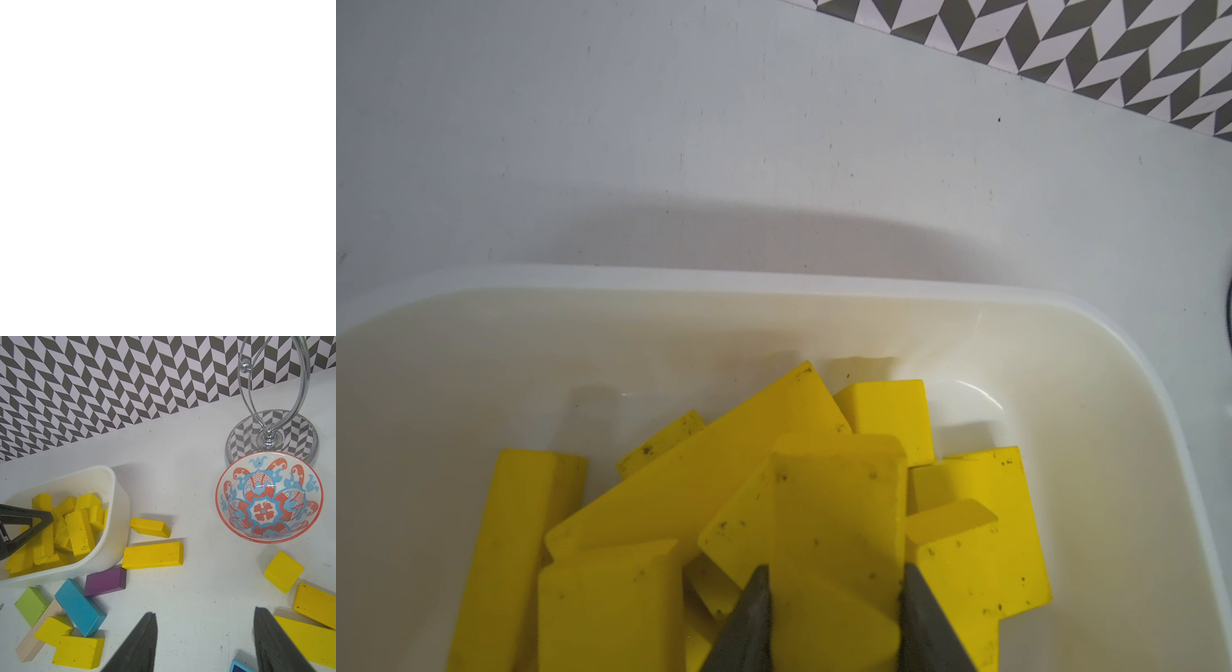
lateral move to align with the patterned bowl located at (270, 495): 10.7 centimeters right
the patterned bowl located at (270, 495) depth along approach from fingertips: 19.2 centimeters
